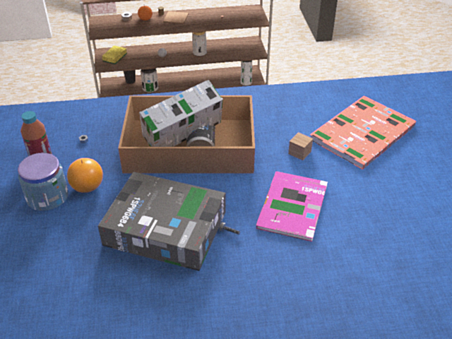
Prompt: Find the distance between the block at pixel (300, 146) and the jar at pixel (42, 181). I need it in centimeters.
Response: 57 centimeters

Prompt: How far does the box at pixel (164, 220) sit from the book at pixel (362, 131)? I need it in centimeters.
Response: 56 centimeters

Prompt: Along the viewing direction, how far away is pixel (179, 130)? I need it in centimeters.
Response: 127 centimeters

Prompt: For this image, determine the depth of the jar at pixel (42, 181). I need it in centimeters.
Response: 116 centimeters

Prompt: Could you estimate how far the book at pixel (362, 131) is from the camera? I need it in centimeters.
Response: 138 centimeters

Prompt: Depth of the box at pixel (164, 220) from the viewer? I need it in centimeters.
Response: 111 centimeters

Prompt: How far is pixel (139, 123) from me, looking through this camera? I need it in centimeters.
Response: 143 centimeters

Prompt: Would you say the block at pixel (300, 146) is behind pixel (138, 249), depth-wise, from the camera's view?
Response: Yes

